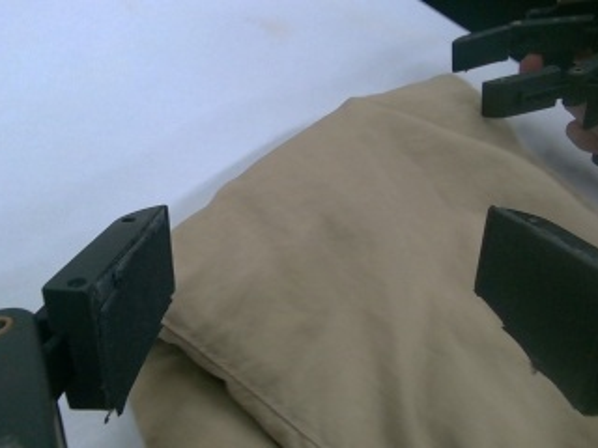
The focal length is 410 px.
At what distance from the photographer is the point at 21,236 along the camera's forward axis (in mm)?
154

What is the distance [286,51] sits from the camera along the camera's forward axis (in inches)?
12.13

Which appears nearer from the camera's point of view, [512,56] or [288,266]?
[288,266]

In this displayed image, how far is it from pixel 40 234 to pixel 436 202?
0.206m

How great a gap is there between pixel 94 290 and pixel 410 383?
5.67 inches

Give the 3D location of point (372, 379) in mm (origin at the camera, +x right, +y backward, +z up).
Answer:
(30, -166, -63)

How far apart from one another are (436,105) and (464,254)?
0.121 meters

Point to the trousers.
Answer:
(374, 271)

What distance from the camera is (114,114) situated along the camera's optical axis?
20.9cm

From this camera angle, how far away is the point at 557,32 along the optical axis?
281 millimetres

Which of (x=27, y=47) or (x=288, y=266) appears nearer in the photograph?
(x=288, y=266)

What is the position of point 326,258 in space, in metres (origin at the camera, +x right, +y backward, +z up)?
(0.013, -0.193, -0.016)

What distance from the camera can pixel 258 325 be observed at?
16.3 cm

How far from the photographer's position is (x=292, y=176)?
21.6cm

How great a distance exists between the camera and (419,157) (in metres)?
0.259

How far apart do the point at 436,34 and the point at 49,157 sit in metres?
0.387

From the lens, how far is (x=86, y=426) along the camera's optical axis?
124 mm

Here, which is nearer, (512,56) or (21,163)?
(21,163)
